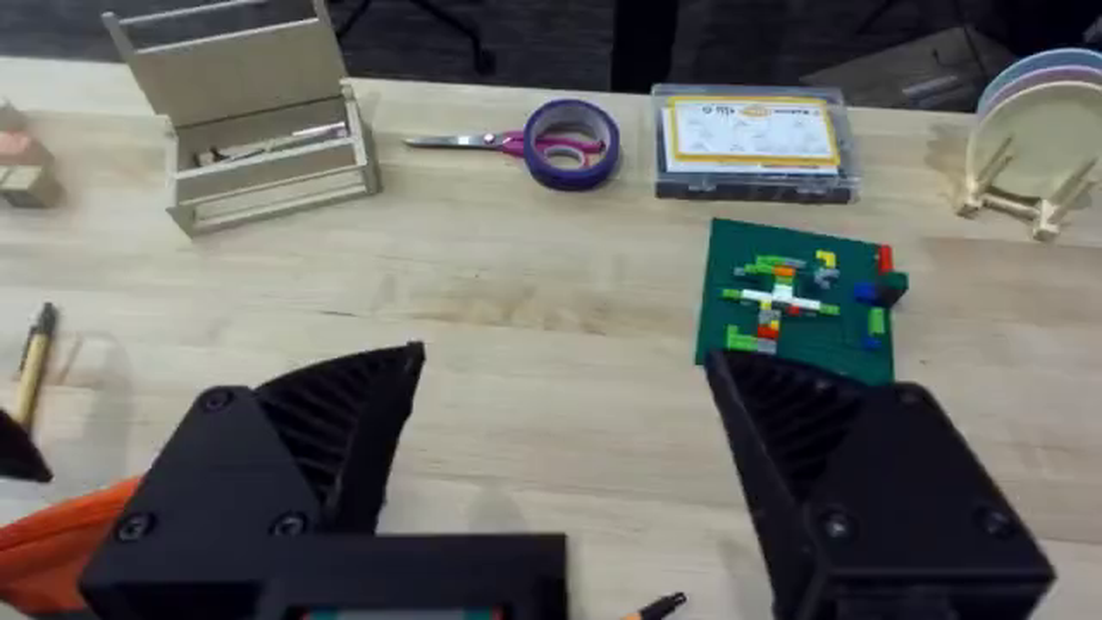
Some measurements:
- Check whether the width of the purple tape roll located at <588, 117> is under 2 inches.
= Nope.
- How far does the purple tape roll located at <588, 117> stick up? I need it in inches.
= 1.4
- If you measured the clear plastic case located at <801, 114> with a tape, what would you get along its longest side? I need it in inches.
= 7.5
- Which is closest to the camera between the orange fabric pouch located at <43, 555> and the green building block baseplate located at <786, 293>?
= orange fabric pouch
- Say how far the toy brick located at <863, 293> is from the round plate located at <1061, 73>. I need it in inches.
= 10.1
